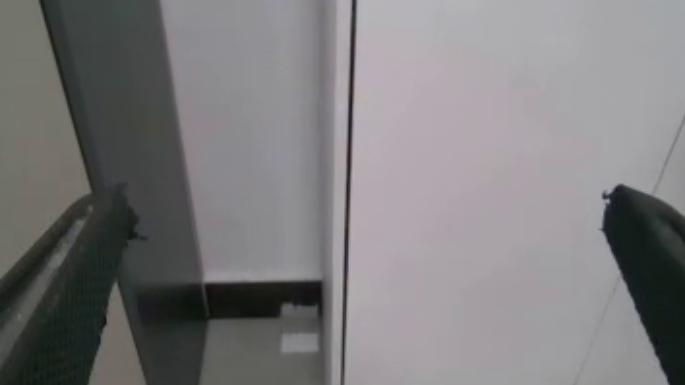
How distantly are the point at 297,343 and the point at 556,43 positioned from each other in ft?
2.037

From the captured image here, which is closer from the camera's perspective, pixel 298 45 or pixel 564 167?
pixel 564 167

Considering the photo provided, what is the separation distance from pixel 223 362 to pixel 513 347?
0.437 m

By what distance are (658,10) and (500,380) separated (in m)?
0.403

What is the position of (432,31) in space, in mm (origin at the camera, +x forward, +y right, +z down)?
(423, 58, -104)

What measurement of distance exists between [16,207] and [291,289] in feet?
1.615

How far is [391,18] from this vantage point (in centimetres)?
41.5

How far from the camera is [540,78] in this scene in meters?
0.449

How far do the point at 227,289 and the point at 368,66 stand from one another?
0.566m

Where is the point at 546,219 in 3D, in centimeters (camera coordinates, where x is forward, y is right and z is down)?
(53.2, 16.9, 2.3)

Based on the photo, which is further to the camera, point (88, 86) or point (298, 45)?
point (298, 45)

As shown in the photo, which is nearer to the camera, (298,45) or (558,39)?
(558,39)

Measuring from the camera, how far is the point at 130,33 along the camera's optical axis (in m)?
0.566

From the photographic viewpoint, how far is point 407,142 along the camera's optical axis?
18.81 inches

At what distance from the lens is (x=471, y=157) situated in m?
0.490

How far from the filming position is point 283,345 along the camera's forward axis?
36.10 inches

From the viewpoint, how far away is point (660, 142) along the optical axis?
19.29 inches

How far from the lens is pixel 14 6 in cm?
39.6

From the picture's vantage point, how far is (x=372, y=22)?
16.42 inches

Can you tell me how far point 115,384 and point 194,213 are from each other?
272 millimetres

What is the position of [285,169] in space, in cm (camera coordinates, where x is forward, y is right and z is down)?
(81.2, -7.4, -2.9)
